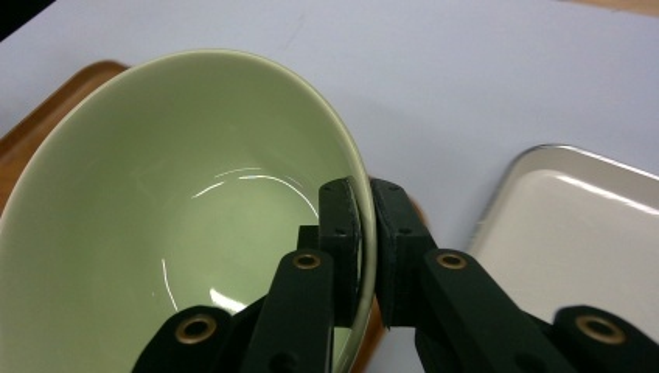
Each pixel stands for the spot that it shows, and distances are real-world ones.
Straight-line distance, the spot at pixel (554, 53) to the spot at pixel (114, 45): 437 mm.
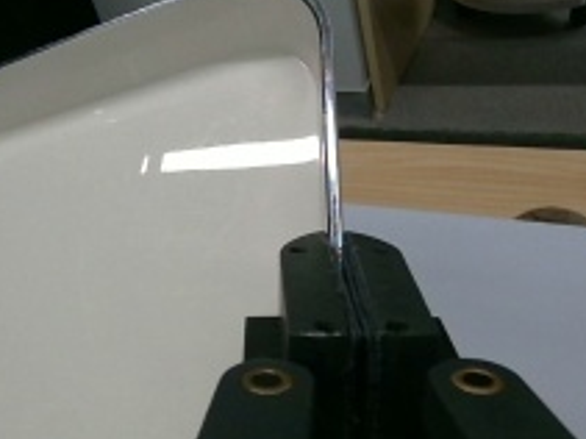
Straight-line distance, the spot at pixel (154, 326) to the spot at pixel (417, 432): 87 mm.
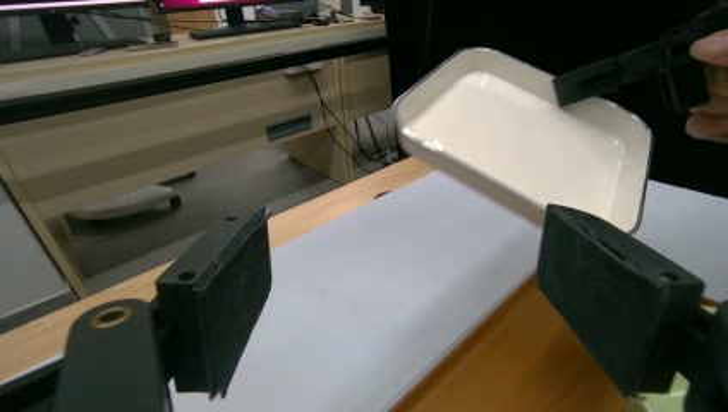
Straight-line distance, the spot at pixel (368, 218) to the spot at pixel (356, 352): 197 mm.
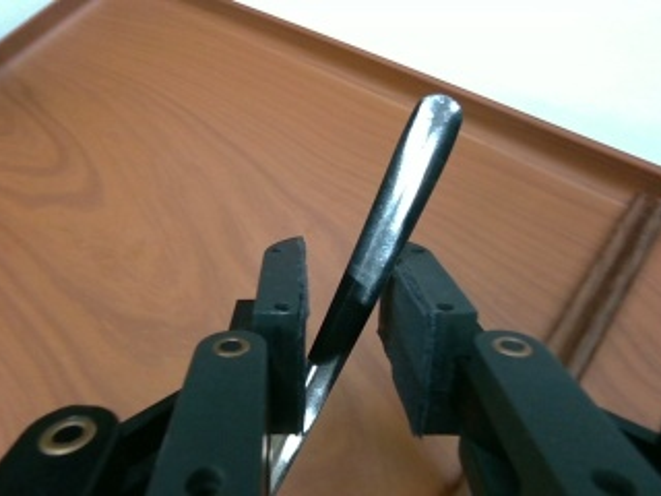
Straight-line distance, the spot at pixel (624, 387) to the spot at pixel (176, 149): 189 mm.
